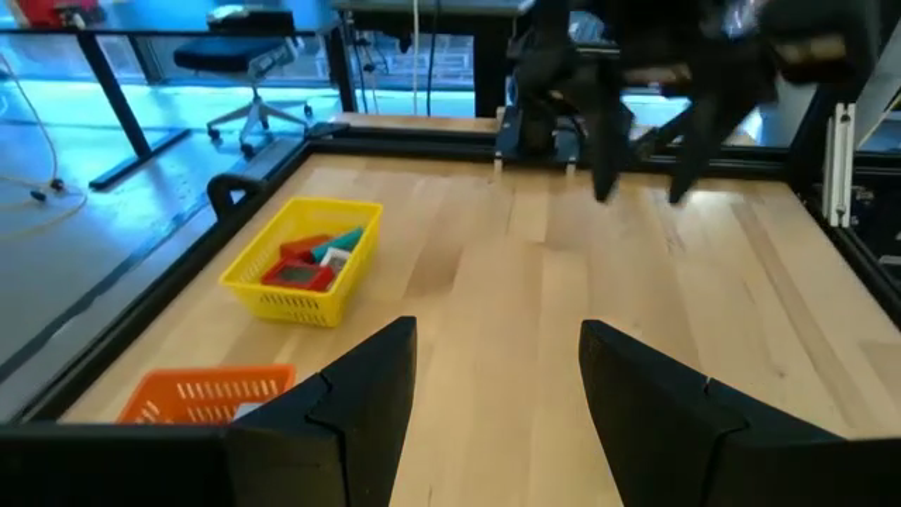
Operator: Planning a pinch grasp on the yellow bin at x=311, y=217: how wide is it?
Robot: 4.9 in
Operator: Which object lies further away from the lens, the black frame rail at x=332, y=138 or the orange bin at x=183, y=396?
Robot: the black frame rail
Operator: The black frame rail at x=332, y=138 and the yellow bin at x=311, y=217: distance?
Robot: 10.9 in
